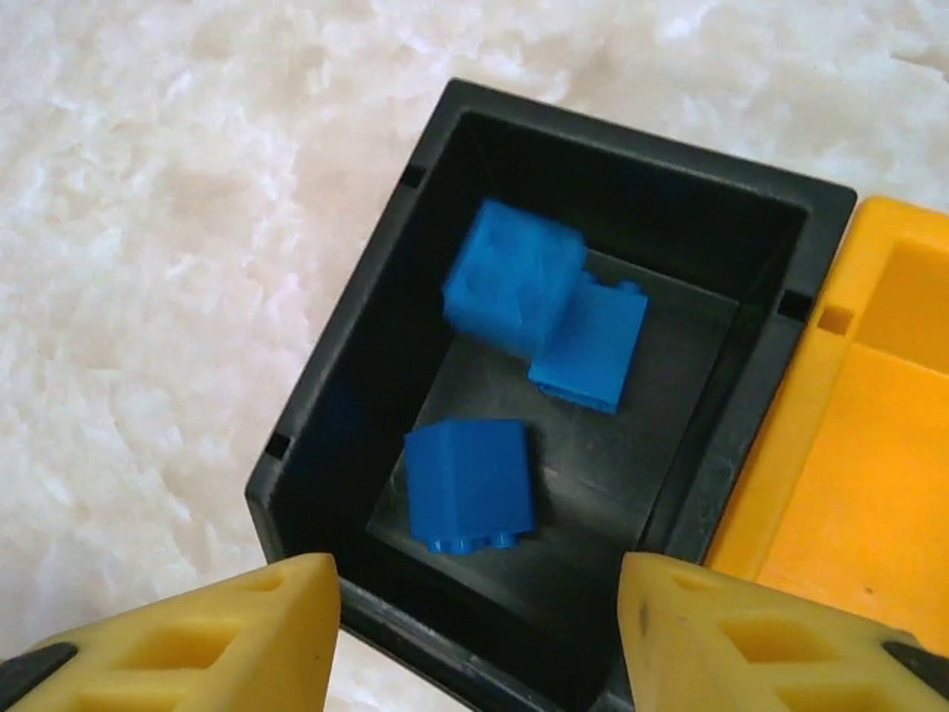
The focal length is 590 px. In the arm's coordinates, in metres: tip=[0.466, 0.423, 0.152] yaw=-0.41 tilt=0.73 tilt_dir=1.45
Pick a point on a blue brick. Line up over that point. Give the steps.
Blue brick: at (466, 466)
Going straight down, the gripper lands at: (564, 540)
Offset right in the image ≈ -0.029 m
Offset up in the image ≈ 0.026 m
Image right, in the arm's axes = (cos(yaw), sin(yaw)) = (cos(-0.41), sin(-0.41)) = (0.917, -0.399)
Image up, in the arm's axes = (-sin(yaw), cos(yaw)) = (0.399, 0.917)
Move = offset right × image right + offset up × image up = -0.029 × (0.917, -0.399) + 0.026 × (0.399, 0.917) = (-0.016, 0.035) m
Goal = tip + move = (0.466, 0.423) + (-0.016, 0.035) = (0.450, 0.458) m
Length of the move = √((-0.016)² + 0.035²) = 0.038 m
Already lined up (within 0.02 m)? 0.038 ≥ 0.02, so no
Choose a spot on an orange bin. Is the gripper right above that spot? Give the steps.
Orange bin: at (835, 519)
Going straight down, the gripper lands at: (564, 540)
Offset right in the image ≈ 0.093 m
Offset up in the image ≈ 0.007 m
Image right, in the arm's axes = (cos(yaw), sin(yaw)) = (cos(-0.41), sin(-0.41)) = (0.917, -0.399)
Image up, in the arm's axes = (-sin(yaw), cos(yaw)) = (0.399, 0.917)
Move = offset right × image right + offset up × image up = 0.093 × (0.917, -0.399) + 0.007 × (0.399, 0.917) = (0.088, -0.031) m
Goal = tip + move = (0.466, 0.423) + (0.088, -0.031) = (0.554, 0.392) m
Length of the move = √(0.088² + (-0.031)²) = 0.093 m
Lined up (within 0.02 m)? 0.093 ≥ 0.02, so no
